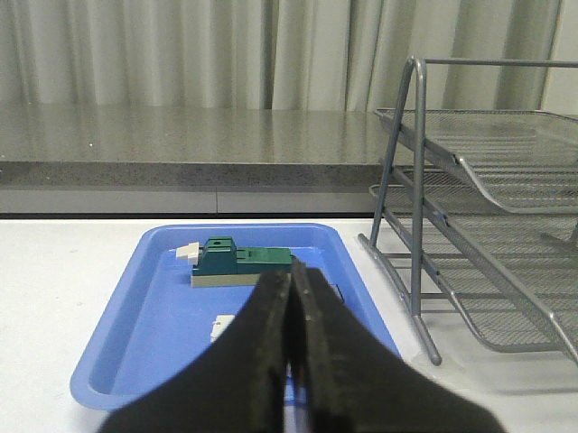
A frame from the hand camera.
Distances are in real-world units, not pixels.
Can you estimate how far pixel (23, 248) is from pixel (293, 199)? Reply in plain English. Roughly 39.5 centimeters in a straight line.
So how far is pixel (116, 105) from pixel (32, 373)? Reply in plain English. About 98.4 centimeters.
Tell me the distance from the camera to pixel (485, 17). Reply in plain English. The depth is 125.4 centimeters.
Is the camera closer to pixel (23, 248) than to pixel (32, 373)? No.
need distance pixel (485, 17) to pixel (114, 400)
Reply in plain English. Roughly 132.3 centimeters.
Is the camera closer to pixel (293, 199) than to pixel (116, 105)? Yes.
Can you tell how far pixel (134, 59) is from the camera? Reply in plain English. It's roughly 124.3 centimeters from the lens.
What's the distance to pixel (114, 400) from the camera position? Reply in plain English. Its depth is about 31.8 centimeters.
